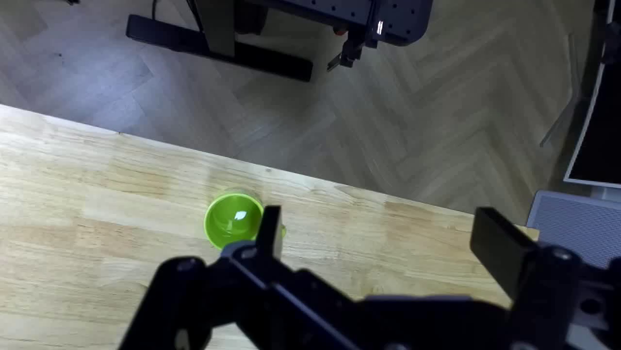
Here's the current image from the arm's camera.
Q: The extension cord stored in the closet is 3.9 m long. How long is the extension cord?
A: The extension cord is 3.9 m long.
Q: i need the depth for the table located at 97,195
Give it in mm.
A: Roughly 539 millimeters
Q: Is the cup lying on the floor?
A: No, on the wooden table.
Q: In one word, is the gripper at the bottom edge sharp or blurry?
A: Blurry
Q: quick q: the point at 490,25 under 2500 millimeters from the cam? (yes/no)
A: Yes
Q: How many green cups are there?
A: There is one green cup.
